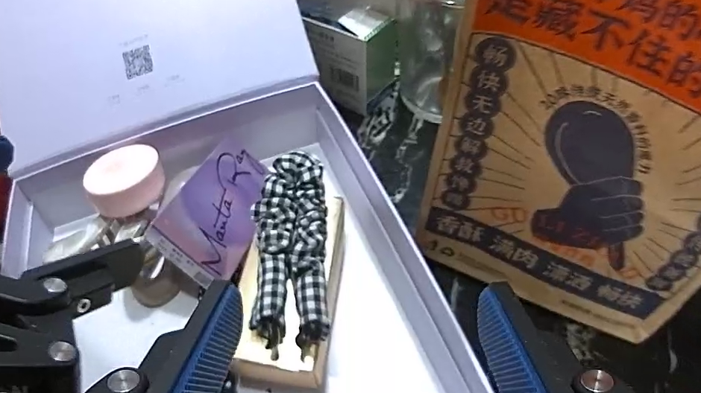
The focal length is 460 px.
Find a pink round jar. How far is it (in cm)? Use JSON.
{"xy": [124, 180], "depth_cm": 23.6}
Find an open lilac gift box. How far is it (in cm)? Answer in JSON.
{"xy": [423, 280], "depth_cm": 20.8}
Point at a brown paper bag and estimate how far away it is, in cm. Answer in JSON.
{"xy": [631, 76], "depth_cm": 13.8}
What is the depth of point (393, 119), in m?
0.35
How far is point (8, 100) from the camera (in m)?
0.24
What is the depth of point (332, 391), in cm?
21.6
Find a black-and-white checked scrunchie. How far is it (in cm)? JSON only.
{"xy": [288, 240], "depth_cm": 20.9}
